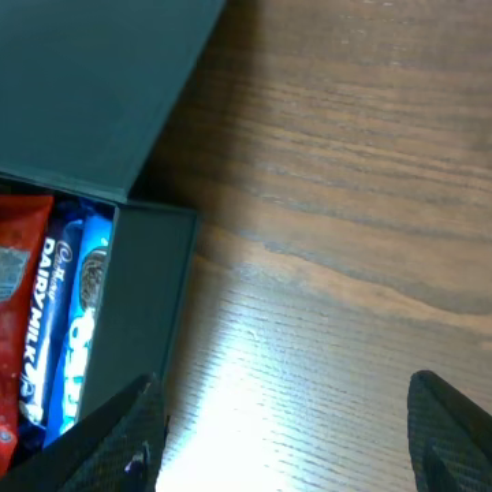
the lid at (25,88) vert. offset from the tool axis, wrist cam: Up by 5.1cm
forward end effector travel left to the lid at (25,88): 15.6cm
approach-axis distance from the jaw tips to the blue packet at (60,248): 14.8cm
